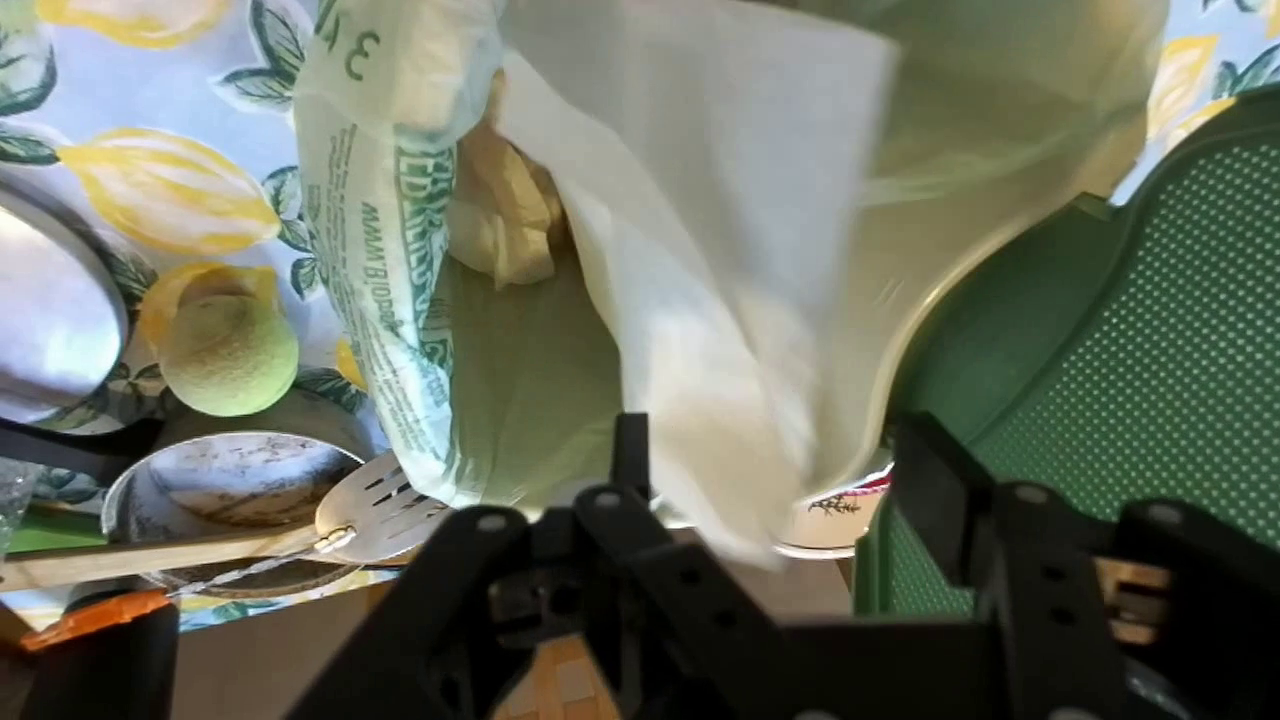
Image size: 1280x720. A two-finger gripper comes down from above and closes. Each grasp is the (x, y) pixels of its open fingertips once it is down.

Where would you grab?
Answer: [[141, 337], [314, 362]]

